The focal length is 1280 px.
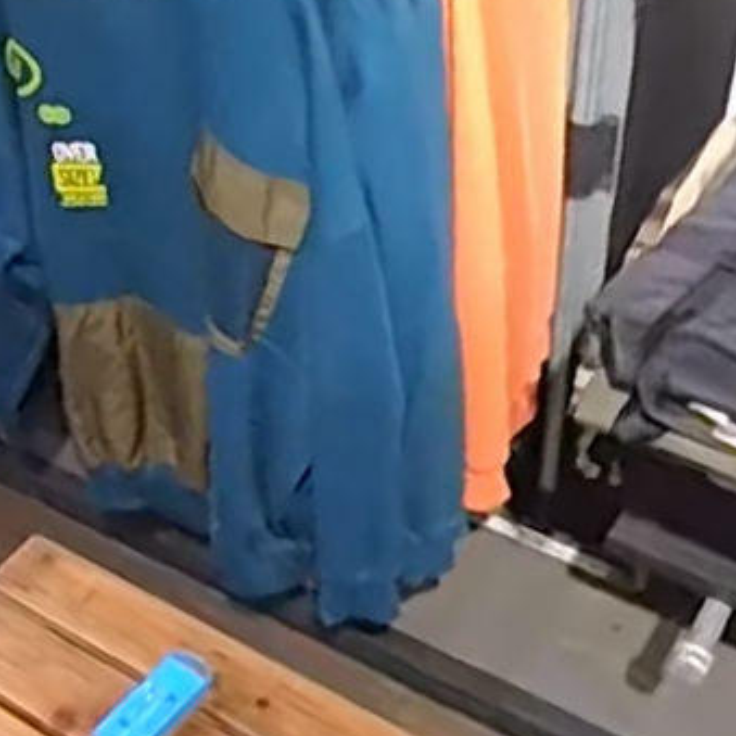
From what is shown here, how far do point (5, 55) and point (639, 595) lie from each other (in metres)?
1.072

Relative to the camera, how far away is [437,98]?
1193 mm

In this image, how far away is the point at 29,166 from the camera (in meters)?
1.234

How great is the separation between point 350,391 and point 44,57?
16.88 inches

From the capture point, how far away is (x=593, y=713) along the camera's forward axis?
69.58 inches

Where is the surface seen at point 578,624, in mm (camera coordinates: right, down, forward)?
(295, 361, 1797)

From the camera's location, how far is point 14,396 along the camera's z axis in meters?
1.447

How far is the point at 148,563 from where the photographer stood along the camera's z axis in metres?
1.907

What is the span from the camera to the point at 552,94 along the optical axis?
4.531ft

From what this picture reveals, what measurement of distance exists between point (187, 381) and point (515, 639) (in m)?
0.699

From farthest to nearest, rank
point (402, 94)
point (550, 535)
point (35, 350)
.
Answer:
1. point (550, 535)
2. point (35, 350)
3. point (402, 94)

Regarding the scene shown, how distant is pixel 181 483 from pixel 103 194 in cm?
39.5

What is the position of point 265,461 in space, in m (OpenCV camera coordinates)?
(-0.104, 0.096, 1.296)

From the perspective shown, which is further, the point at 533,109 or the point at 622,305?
the point at 533,109

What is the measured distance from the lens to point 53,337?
1395 millimetres

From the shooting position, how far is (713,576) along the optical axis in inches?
52.55

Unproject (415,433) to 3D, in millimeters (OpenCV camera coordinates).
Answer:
(49, 69, 1341)

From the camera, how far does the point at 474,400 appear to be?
1.414 metres

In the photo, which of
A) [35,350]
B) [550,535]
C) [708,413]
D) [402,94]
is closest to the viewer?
[708,413]

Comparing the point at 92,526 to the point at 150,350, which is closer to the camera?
the point at 150,350

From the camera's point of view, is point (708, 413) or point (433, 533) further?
point (433, 533)

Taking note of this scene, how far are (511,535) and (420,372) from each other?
591mm

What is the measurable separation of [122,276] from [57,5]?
0.287 metres
